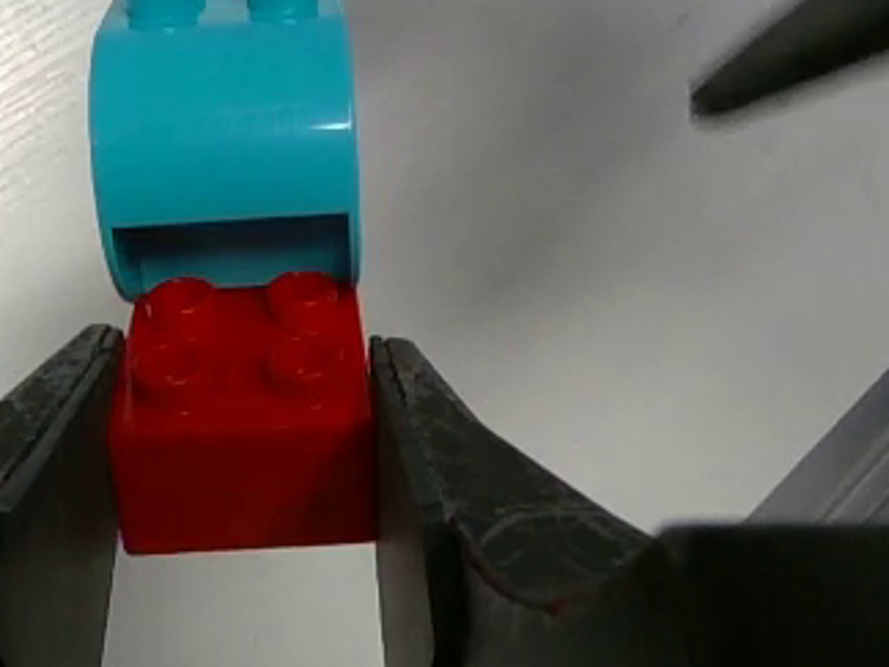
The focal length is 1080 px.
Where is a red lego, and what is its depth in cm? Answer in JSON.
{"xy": [240, 426], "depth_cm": 12.6}
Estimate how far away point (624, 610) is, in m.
0.04
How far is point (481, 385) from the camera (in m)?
0.34
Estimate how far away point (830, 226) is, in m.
0.40
